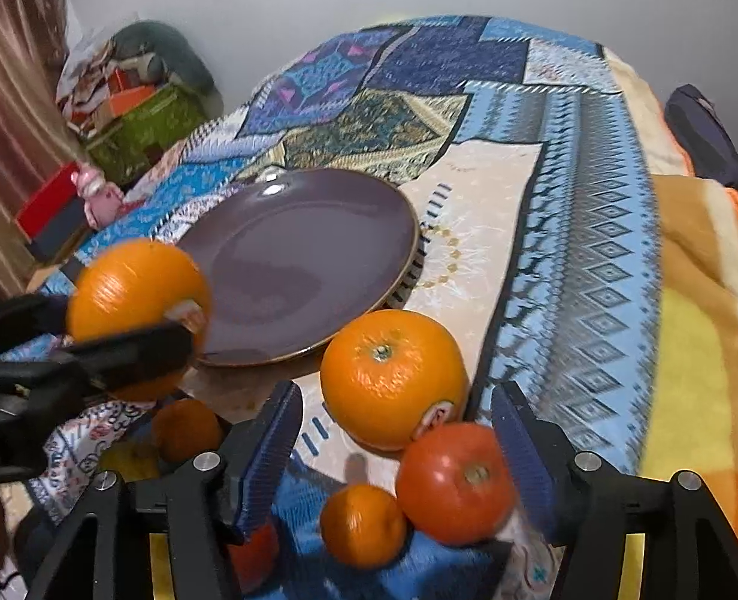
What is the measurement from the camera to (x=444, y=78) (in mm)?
404

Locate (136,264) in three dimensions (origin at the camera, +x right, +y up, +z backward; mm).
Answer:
(-87, 13, -119)

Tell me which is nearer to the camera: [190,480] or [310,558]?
[190,480]

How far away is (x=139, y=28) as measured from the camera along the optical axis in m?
1.09

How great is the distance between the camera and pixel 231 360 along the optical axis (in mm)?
194

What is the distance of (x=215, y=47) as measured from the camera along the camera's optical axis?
126.4 centimetres

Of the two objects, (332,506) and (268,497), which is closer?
(268,497)

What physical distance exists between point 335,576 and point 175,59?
180.1cm

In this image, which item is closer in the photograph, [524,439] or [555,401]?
[524,439]

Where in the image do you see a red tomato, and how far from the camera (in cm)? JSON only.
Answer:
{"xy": [456, 483], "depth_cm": 11.2}

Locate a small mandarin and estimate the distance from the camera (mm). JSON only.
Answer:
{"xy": [363, 525], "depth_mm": 117}

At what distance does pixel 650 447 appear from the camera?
4.60 inches

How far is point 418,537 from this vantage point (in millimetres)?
129

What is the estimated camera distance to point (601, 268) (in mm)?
166

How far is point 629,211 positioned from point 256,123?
20.44 inches

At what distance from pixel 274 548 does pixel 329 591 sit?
0.099 ft

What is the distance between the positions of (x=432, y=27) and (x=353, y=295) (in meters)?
0.56

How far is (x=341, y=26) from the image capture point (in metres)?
1.14

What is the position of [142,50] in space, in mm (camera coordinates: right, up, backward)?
(-1026, 1089, -1130)
